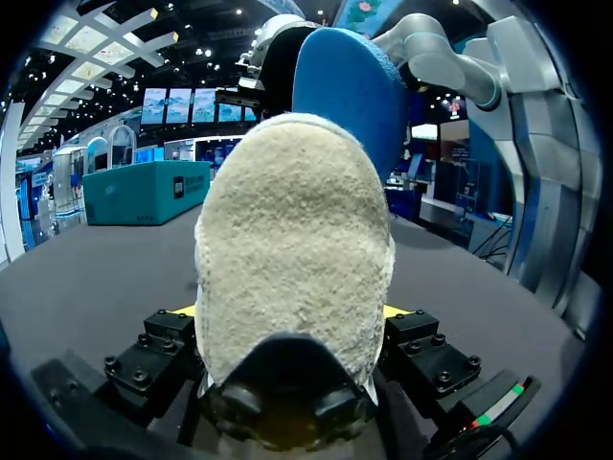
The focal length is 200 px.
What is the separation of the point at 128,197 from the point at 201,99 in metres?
5.487

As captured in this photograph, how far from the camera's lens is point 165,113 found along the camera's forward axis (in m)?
3.840

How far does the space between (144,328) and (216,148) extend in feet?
17.249

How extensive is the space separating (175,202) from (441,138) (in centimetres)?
486.3

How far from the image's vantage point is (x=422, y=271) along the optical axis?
22.3 centimetres

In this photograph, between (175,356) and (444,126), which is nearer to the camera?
(175,356)

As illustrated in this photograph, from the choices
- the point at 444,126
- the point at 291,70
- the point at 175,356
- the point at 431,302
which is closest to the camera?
the point at 175,356

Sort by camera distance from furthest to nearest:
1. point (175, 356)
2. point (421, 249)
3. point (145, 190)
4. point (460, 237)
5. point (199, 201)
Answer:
point (460, 237) > point (199, 201) > point (145, 190) > point (421, 249) > point (175, 356)

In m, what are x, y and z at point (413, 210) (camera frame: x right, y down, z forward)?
(1.537, -0.261, 2.456)

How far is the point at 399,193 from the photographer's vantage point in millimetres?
2396

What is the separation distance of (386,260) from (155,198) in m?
0.442

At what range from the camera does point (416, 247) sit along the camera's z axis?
0.305 m

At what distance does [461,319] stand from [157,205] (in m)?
0.519

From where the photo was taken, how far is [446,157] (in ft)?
10.747

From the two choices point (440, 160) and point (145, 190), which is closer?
point (145, 190)

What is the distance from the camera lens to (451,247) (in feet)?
0.997

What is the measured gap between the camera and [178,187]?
0.437m

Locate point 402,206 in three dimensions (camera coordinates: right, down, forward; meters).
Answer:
(1.348, -0.303, 2.427)

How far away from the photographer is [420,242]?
1.077 ft

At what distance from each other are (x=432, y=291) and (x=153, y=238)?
42.6 centimetres

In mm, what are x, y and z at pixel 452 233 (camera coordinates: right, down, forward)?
(1893, 48, 2009)

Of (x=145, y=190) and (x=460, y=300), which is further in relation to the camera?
(x=145, y=190)

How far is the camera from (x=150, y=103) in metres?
3.515
